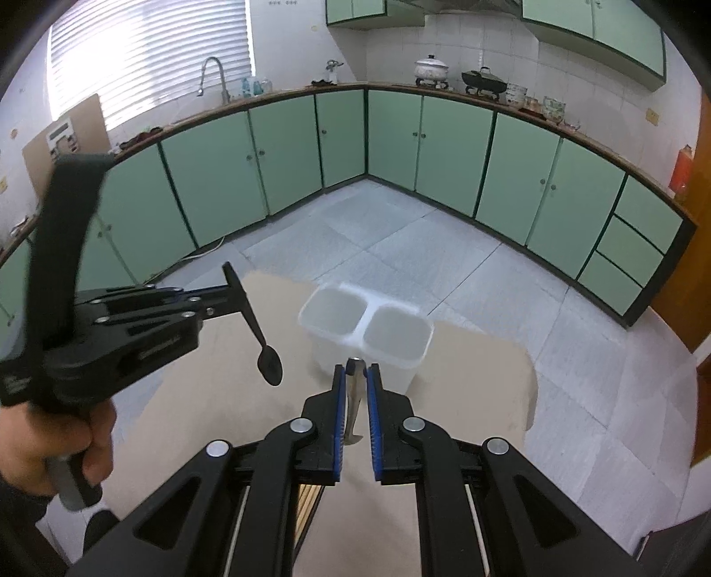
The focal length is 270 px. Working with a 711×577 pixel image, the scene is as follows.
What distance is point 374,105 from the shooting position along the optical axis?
1.522 m

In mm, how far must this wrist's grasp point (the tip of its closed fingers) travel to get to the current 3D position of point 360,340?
164

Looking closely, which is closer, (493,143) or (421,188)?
(493,143)

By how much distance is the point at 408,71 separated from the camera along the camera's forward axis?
1.626 m

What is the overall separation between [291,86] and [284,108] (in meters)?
0.648

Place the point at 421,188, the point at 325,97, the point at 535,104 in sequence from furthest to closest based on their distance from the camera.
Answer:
the point at 421,188, the point at 325,97, the point at 535,104

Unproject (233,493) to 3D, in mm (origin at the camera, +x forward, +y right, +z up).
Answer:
(57, -35, -54)

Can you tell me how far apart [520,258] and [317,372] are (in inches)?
56.90

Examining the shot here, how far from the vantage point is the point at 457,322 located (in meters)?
1.085

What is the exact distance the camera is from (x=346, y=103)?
4.814 feet

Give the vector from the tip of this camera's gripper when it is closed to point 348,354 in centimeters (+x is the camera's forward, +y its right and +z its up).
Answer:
(18.4, -1.0, -2.5)

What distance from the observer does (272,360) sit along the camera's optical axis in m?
0.240

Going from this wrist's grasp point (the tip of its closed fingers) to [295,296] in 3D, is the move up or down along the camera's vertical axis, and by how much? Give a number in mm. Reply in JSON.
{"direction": "up", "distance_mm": 47}

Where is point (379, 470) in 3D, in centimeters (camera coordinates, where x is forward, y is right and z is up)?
(6.7, 0.7, -4.8)

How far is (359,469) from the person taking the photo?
0.991ft

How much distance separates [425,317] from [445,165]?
1.496 meters

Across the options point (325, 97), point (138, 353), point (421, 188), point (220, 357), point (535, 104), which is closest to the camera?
point (138, 353)

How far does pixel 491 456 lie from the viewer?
6.2cm

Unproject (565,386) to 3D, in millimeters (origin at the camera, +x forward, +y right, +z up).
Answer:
(841, 869, -351)

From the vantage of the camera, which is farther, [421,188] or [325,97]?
[421,188]

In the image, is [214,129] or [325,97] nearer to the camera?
[214,129]

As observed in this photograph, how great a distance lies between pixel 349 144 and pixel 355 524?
6.617 ft

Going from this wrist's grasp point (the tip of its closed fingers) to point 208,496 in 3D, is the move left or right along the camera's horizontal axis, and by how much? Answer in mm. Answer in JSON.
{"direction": "left", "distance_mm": 37}

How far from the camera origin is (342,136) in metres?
1.620

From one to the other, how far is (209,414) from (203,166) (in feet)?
4.241

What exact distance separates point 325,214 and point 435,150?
0.807m

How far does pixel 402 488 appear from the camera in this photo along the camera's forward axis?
0.926 ft
